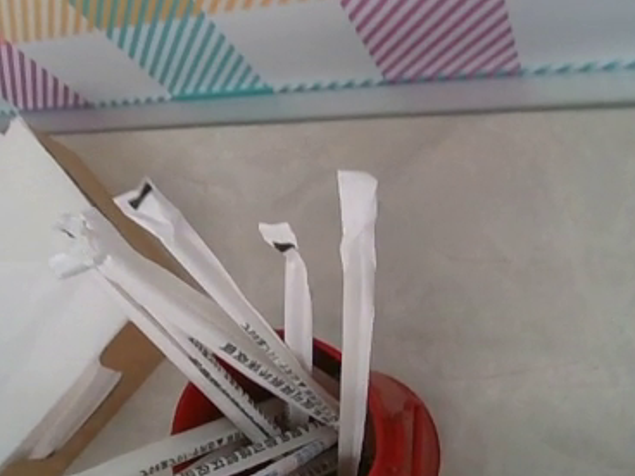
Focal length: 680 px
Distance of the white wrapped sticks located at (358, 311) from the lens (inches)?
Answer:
about 9.2 inches
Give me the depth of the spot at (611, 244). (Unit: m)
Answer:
about 0.365 metres
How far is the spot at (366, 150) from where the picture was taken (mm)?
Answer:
about 440 millimetres
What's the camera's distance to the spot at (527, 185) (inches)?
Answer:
about 15.4 inches
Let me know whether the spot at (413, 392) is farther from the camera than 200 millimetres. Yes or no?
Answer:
yes
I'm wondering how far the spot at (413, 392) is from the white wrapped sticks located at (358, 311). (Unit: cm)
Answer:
about 13.7 centimetres
